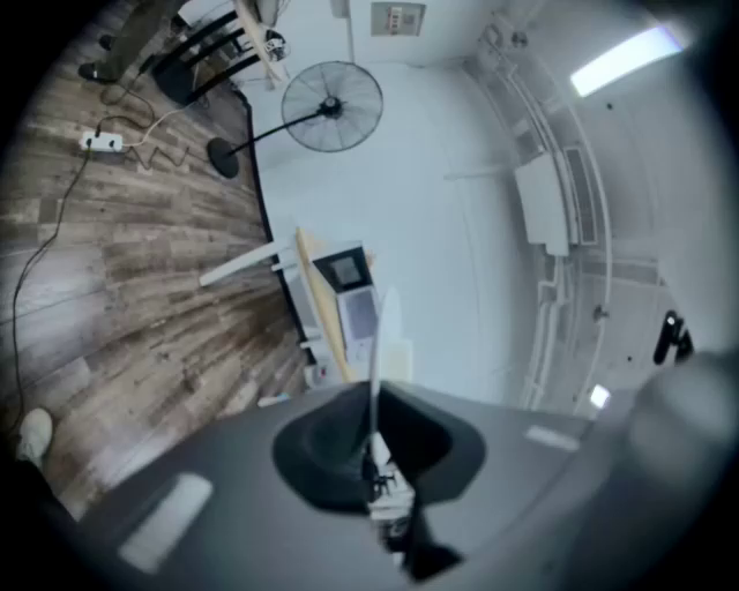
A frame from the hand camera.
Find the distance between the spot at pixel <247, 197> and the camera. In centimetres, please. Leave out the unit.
135.9

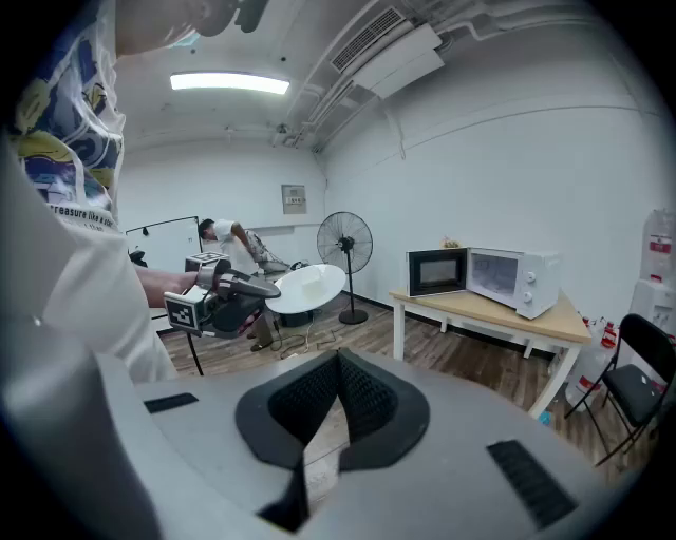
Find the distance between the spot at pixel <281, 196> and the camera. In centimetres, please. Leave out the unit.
252.5

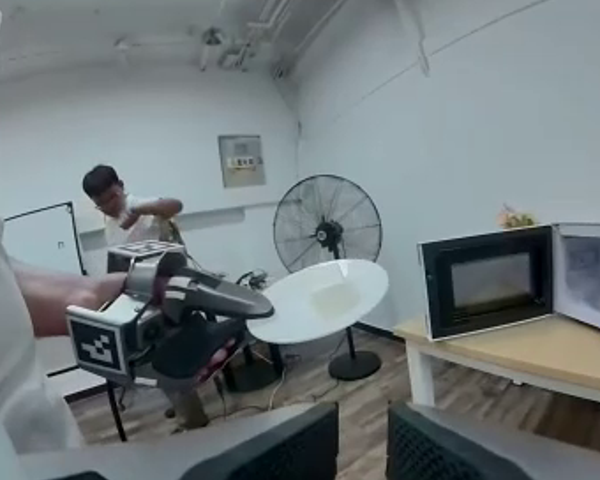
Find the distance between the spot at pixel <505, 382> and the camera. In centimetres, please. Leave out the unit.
111.0

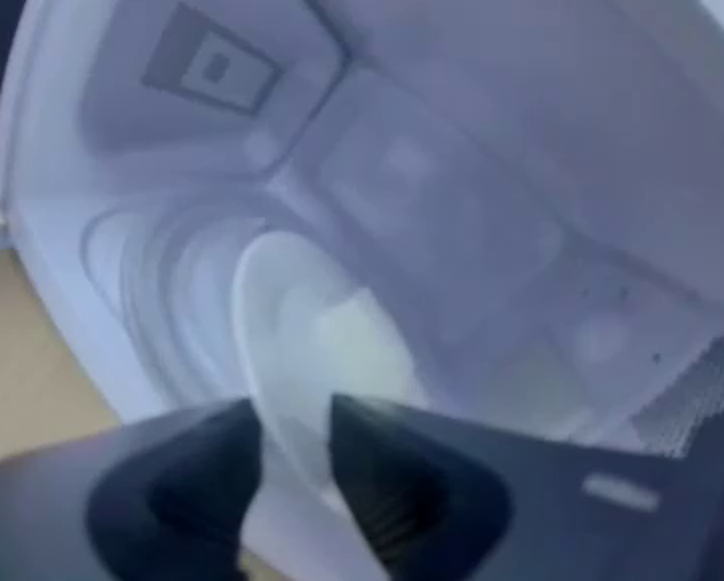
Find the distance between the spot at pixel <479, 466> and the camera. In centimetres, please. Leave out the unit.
6.0

